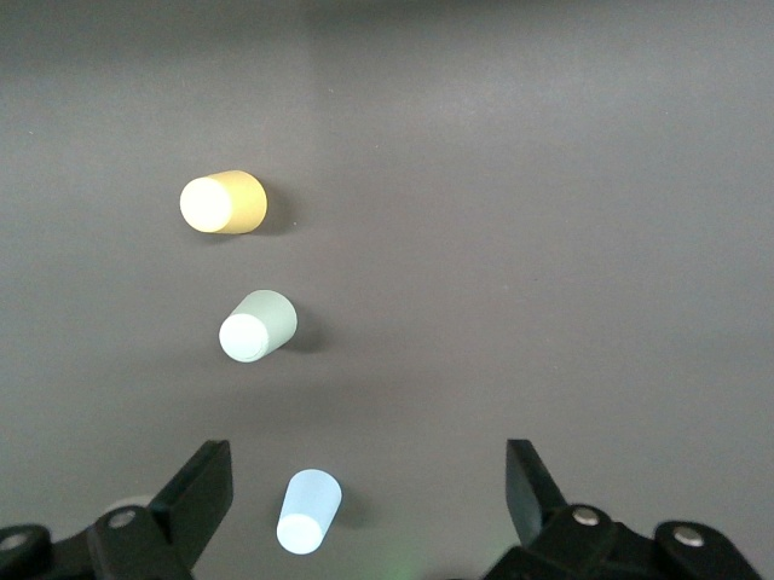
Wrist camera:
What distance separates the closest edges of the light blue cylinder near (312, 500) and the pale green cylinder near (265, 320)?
Around 7.7 inches
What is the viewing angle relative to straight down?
Around 13 deg
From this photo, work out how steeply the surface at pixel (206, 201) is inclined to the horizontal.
Around 1 deg
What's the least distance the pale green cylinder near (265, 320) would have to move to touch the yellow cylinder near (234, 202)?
Around 3.0 inches
